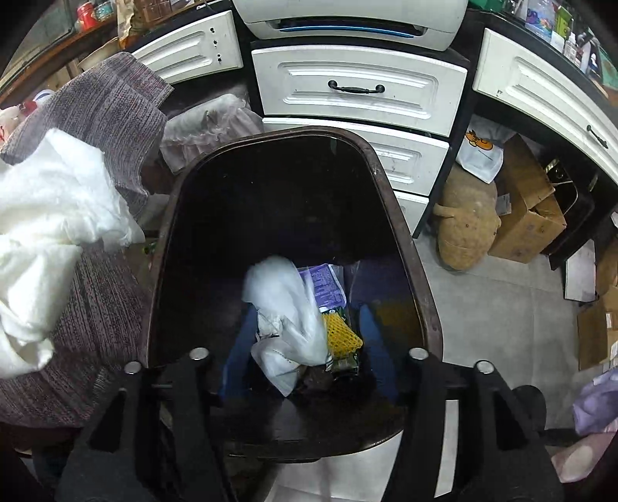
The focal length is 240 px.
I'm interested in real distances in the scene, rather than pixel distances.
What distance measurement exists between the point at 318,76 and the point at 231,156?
289 mm

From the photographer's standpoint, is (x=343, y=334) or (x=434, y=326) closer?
(x=434, y=326)

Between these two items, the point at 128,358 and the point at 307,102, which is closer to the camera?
the point at 128,358

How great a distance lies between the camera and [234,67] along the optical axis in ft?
1.253

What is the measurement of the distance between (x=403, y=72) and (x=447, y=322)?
0.669 m

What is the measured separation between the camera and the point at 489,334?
572 mm

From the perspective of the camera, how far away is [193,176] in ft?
0.756

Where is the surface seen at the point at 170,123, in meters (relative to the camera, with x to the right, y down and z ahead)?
(-0.400, -0.363, 0.522)

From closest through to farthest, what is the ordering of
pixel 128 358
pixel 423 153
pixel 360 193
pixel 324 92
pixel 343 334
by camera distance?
pixel 128 358, pixel 360 193, pixel 343 334, pixel 324 92, pixel 423 153

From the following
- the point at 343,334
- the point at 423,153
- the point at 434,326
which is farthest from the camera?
the point at 423,153

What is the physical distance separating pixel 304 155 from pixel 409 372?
250mm

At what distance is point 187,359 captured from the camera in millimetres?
77

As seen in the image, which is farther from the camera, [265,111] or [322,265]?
[265,111]

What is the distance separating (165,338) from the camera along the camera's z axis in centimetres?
15.4

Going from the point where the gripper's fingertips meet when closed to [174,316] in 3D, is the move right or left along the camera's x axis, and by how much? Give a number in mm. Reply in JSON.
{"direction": "left", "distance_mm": 118}

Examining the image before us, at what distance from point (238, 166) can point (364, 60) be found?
318mm

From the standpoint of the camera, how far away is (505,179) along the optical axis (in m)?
0.591

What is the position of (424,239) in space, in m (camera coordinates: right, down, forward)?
(0.403, -0.039, 0.771)

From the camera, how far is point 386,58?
30.9cm

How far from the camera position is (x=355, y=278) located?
351mm

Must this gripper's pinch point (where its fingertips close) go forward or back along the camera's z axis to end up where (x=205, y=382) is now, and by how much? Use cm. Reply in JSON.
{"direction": "back", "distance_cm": 6.0}

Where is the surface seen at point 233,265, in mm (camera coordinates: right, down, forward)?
(-119, 24, 353)

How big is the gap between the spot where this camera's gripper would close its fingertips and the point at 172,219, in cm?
15.9

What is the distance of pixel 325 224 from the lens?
35.3cm

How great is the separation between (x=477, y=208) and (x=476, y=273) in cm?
26.4

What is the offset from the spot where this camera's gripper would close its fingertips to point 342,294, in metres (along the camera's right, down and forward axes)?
(0.057, 0.043, 0.294)

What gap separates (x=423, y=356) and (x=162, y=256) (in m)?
0.197
